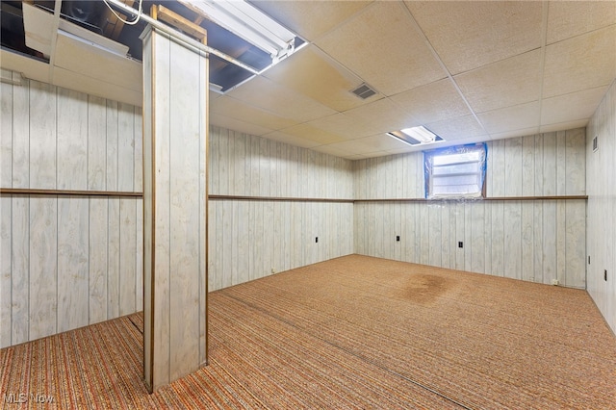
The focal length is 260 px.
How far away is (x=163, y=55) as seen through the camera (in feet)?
5.48

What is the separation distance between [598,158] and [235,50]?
402 cm

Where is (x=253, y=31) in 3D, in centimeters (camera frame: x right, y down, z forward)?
(-36, -115, 172)

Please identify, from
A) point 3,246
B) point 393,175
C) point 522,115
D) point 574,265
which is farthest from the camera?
point 393,175

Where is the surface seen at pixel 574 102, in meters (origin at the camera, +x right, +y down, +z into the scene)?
(2.80, -1.08, 2.73)

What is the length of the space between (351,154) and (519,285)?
3.58 meters

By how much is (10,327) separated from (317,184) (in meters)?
4.38

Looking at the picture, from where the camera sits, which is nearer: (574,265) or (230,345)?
(230,345)

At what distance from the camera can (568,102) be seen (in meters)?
2.73

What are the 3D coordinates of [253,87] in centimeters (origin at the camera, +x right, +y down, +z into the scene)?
(-51, -112, 245)

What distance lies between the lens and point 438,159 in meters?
4.92

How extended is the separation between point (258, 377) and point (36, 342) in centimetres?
209

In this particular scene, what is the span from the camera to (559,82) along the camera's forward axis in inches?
90.1

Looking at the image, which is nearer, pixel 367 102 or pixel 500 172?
pixel 367 102

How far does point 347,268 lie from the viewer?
4.82m

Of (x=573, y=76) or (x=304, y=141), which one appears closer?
(x=573, y=76)

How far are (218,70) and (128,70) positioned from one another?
0.72 metres

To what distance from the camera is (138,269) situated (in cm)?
289

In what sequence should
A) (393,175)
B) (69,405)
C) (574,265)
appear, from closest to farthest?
(69,405) < (574,265) < (393,175)

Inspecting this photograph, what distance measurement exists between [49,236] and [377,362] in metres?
3.07

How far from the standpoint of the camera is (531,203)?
13.3 feet

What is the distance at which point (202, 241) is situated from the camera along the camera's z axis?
1.89 meters

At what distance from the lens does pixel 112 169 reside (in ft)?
8.95
